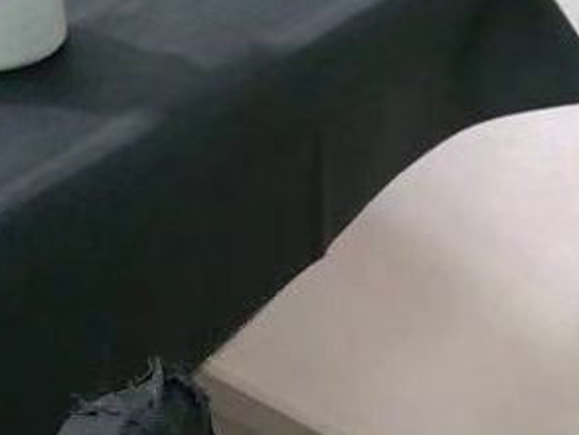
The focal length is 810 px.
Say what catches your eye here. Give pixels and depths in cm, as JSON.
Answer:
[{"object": "black cloth", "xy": [190, 119], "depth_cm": 27.8}]

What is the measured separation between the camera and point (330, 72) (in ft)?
1.091

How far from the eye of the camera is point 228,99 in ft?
0.955

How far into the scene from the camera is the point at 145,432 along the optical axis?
3.33 inches

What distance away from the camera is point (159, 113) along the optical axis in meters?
0.272

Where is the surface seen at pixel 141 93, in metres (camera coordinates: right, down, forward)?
(-0.049, -0.041, 0.280)

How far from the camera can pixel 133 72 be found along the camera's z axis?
0.957ft

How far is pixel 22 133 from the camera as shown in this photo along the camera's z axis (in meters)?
0.257

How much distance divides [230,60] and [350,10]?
2.79 inches

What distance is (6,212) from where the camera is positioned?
22.8 centimetres

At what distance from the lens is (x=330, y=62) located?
0.332 meters

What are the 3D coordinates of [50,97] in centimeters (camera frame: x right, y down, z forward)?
(-7.7, -3.8, 27.4)
